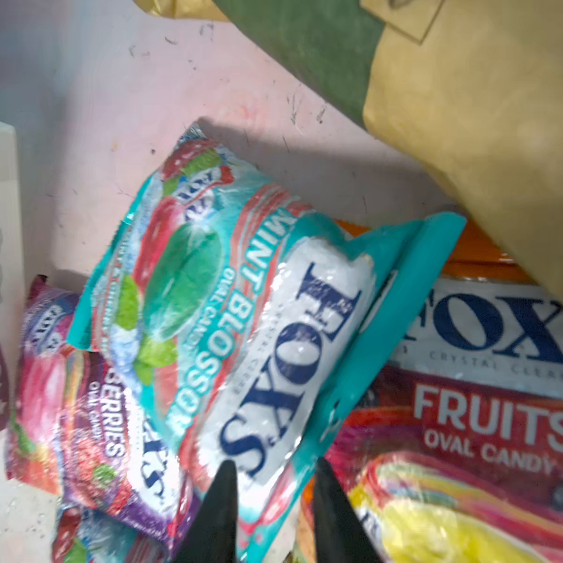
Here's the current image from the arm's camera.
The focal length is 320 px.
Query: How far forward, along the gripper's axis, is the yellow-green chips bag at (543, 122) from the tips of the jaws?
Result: 0.8 cm.
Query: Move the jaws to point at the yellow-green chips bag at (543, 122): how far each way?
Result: 5.5 cm to the right and 8.8 cm up.
